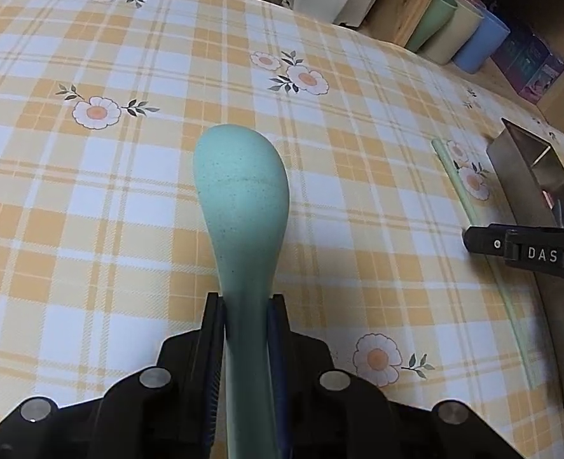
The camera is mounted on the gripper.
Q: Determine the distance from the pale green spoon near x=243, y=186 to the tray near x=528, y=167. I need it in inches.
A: Best guess: 11.7in.
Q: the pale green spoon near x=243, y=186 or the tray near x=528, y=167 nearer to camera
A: The closer one is the pale green spoon.
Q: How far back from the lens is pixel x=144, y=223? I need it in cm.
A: Around 18.8cm.
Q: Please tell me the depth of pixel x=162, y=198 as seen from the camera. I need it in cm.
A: Depth: 20.0cm.
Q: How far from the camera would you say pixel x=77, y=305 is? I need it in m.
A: 0.153m from the camera.
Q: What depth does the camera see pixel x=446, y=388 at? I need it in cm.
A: Pixel x=446, y=388 sits about 19.9cm away.
